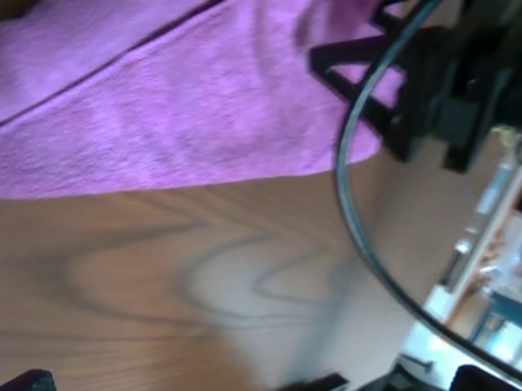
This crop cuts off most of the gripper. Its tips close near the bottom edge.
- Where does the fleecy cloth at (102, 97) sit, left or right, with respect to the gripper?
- Left.
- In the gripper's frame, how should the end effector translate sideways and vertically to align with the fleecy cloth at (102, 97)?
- 6.3 cm to the left / 4.4 cm up.
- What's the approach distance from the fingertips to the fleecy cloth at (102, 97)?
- 12.7 cm.
